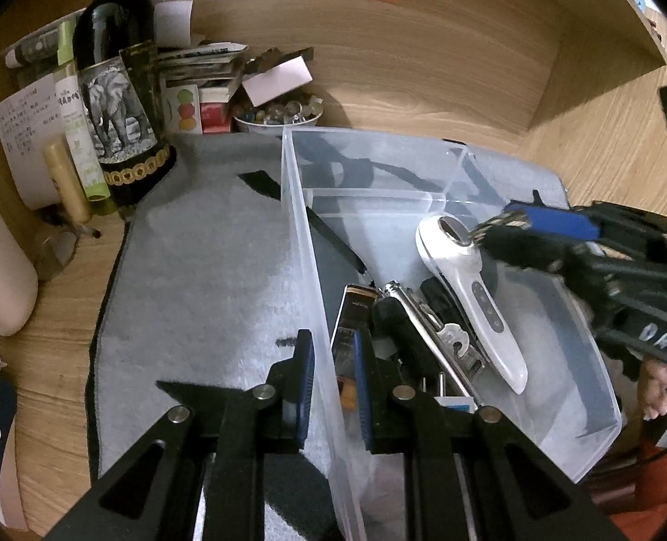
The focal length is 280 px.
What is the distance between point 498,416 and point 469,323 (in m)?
0.13

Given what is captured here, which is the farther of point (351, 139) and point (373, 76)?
point (373, 76)

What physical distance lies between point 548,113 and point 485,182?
0.38 metres

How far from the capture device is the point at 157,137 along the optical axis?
0.594ft

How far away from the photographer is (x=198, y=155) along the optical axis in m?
0.25

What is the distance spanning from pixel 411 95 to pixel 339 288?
13.36 inches

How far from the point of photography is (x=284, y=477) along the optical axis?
12.0 cm

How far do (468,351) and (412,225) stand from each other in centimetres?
12.7

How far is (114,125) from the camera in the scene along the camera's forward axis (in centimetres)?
14.1

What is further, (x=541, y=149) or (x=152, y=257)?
(x=541, y=149)

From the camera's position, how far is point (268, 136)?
0.27m

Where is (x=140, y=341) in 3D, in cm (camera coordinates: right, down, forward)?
(-12.8, 4.7, 15.1)

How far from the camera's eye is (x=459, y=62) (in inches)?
12.29

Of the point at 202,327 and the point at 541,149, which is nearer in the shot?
the point at 202,327

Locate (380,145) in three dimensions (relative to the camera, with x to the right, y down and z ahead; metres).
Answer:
(0.036, -0.095, 0.197)

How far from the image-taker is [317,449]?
13.2 cm

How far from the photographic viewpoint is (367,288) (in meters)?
0.18

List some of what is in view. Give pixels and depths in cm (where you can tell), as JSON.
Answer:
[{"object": "clear plastic bin", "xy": [305, 246]}, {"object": "grey mat", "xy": [207, 265], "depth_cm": 19.4}, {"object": "dark wine bottle", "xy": [119, 91]}, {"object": "multitool", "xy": [431, 324], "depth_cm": 17.1}]
